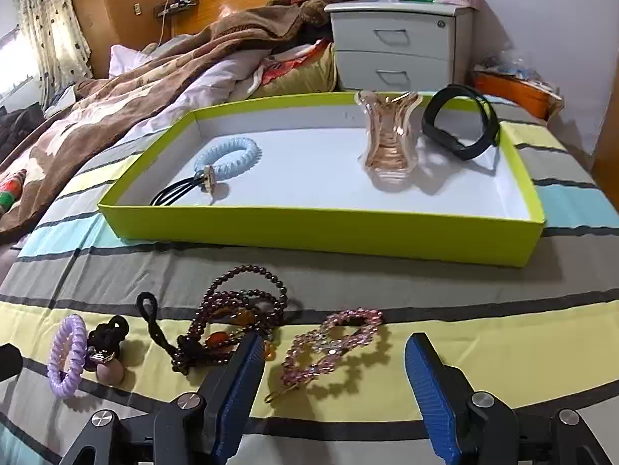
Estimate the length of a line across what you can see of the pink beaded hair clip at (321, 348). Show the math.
Actual size ~ 5.2 cm
Endpoints: (282, 374), (381, 311)
Size in pixels = sqrt((381 - 282)**2 + (374 - 311)**2) = 117 px
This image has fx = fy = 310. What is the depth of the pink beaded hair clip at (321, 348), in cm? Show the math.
Distance from the camera = focal length * actual size / size in pixels = 310 * 5.2 / 117 = 13.8 cm
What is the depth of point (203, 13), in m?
1.31
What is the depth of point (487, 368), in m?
0.12
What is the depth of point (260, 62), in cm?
77.6
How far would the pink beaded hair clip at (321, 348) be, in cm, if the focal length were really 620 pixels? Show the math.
Distance from the camera = focal length * actual size / size in pixels = 620 * 5.2 / 117 = 27.6 cm
